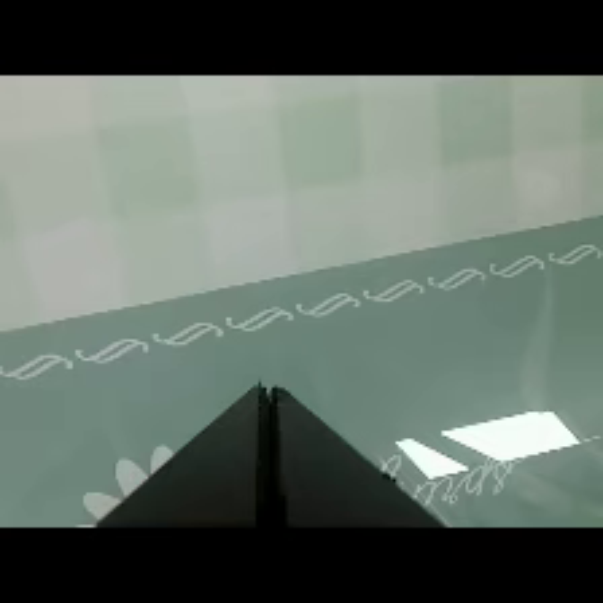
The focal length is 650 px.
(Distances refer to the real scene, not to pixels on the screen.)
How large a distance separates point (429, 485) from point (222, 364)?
0.145m

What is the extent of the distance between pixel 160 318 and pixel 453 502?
8.05 inches

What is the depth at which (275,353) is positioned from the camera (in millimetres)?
326

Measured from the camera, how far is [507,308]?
0.354 m

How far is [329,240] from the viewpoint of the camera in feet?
1.045

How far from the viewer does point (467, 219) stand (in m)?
0.335

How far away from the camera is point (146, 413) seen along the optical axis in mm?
317

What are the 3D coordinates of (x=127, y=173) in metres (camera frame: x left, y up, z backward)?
(0.068, 0.061, -0.286)

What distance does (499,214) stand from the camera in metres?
0.339

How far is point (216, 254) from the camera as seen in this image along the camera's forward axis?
1.004 feet

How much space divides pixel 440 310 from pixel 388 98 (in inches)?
4.43

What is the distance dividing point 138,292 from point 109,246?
0.082 feet

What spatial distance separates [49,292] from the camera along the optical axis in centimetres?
29.0

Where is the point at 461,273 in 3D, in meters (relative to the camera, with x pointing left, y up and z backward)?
(-0.095, 0.021, -0.342)

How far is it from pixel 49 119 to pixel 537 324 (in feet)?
0.890

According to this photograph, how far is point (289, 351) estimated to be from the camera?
0.328 m

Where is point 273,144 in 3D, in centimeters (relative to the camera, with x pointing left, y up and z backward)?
(0.4, 7.8, -29.9)
